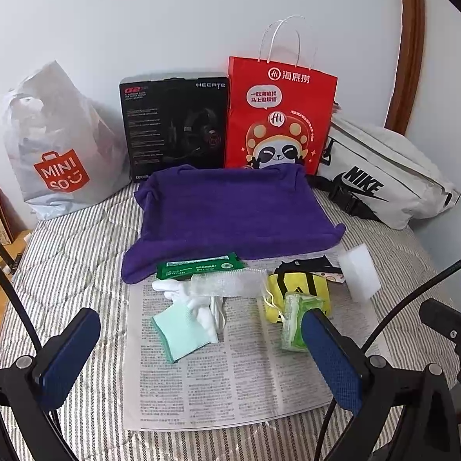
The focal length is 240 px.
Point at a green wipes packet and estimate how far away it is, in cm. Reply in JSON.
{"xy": [201, 267], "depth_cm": 35.1}
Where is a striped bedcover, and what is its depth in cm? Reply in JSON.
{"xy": [68, 267], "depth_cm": 37.6}
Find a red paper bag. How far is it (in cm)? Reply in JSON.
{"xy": [279, 114], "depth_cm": 43.0}
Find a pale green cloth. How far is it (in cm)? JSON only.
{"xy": [183, 331], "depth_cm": 28.5}
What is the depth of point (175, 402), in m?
0.236
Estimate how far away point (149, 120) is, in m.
0.427
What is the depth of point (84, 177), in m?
0.412
